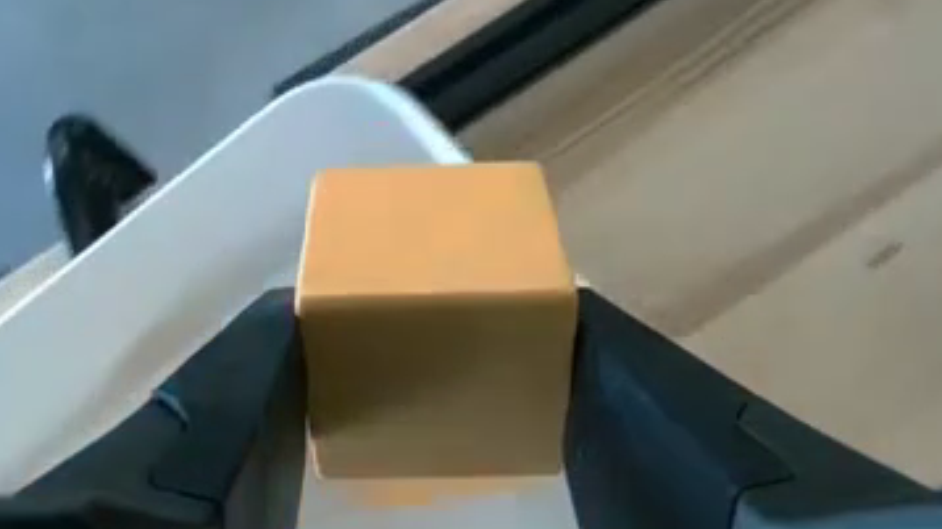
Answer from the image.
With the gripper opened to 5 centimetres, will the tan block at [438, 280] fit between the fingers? Yes
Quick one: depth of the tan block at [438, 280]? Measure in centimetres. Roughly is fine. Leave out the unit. 9
